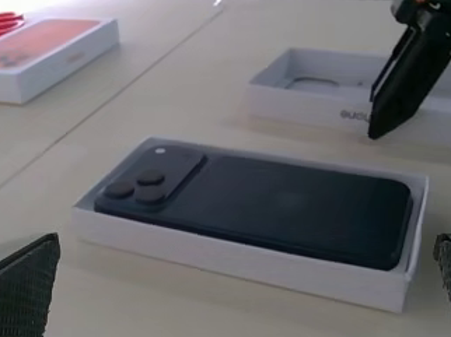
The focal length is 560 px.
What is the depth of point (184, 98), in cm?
45.6
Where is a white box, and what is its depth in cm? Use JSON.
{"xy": [360, 285], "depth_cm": 23.5}
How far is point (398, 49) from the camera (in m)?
0.35
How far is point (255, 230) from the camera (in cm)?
25.8
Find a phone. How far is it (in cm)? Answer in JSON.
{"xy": [332, 216], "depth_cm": 26.4}
